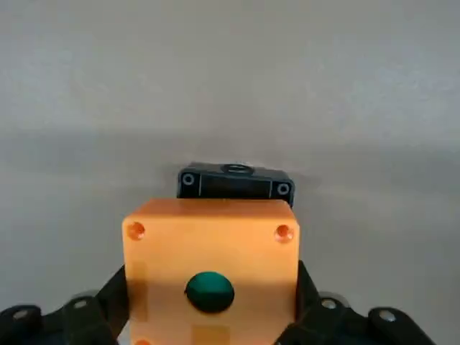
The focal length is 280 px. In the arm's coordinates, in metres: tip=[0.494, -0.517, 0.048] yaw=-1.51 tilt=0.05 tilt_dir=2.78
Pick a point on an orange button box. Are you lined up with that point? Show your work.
Orange button box: pixel (211, 276)
Where the gripper would land: (216, 267)
Gap right in the picture ≈ 0.001 m
Gap up in the picture ≈ 0.013 m (measured in the arm's xy plane; from this camera angle, the point appears below the landing spot)
Picture right, in the arm's axes = (cos(yaw), sin(yaw)) = (cos(-1.51), sin(-1.51)) = (0.061, -0.998)
Picture up, in the arm's axes = (-sin(yaw), cos(yaw)) = (0.998, 0.061)
Move = gap right * picture right + gap up * picture up = 0.001 * (0.061, -0.998) + 0.013 * (0.998, 0.061) = (0.013, 0.000) m
New position = tip + move = (0.494, -0.517) + (0.013, 0.000) = (0.507, -0.517) m
Distance to move = sqrt(0.013^2 + 0.000^2) = 0.013 m
Lined up (within 0.02 m)? 0.013 < 0.02, so yes
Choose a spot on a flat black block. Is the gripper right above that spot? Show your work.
Flat black block: pixel (234, 182)
Where the gripper would land: (216, 267)
Gap right in the picture ≈ 0.010 m
Gap up in the picture ≈ 0.044 m
Picture right, in the arm's axes = (cos(yaw), sin(yaw)) = (cos(-1.51), sin(-1.51)) = (0.061, -0.998)
Picture up, in the arm's axes = (-sin(yaw), cos(yaw)) = (0.998, 0.061)
Move = gap right * picture right + gap up * picture up = 0.010 * (0.061, -0.998) + 0.044 * (0.998, 0.061) = (0.045, -0.007) m
New position = tip + move = (0.494, -0.517) + (0.045, -0.007) = (0.539, -0.524) m
Distance to move = sqrt(0.045^2 + (-0.007)^2) = 0.046 m
Lined up (within 0.02 m)? 0.046 >= 0.02, so no
